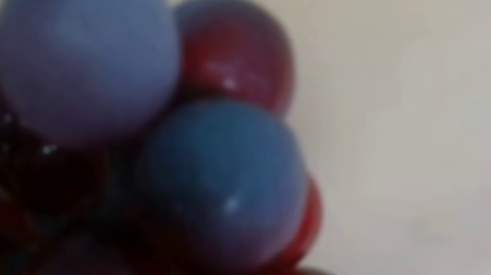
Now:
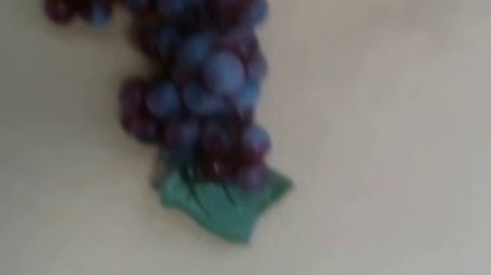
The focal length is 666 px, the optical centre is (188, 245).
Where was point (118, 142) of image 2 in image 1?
out of view
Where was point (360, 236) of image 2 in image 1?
out of view
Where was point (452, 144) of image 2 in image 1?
out of view
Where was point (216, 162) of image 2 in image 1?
out of view
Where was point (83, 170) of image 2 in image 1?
out of view
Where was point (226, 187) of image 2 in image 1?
out of view
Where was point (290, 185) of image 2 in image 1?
out of view
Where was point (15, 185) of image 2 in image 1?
out of view
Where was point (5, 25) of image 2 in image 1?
out of view
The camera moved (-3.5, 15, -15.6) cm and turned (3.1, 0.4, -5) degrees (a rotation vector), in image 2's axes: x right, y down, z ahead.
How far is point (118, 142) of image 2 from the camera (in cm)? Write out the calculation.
Same point in image 1: out of view, so can't triangulate
Depth by eye ≈ 37.7 cm
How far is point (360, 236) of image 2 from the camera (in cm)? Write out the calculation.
Same point in image 1: out of view, so can't triangulate
Depth by eye ≈ 36.7 cm
